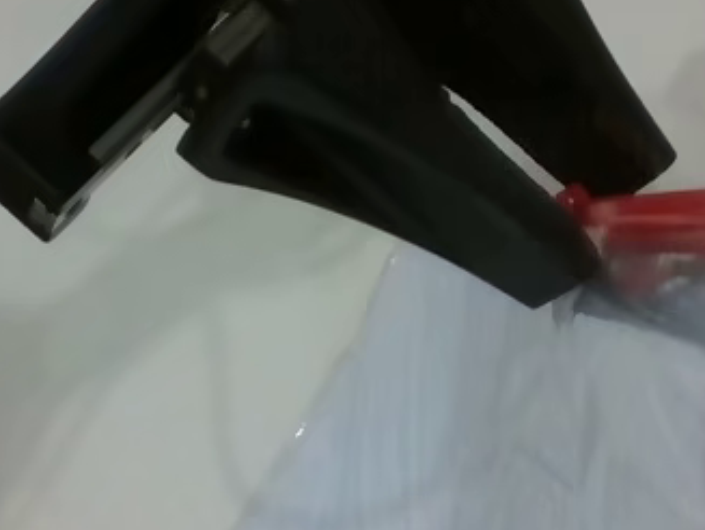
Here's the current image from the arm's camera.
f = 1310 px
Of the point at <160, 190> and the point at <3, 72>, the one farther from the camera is the point at <3, 72>.
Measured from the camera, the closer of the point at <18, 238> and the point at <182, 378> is the point at <182, 378>.
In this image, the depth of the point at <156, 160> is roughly 48.8 cm.
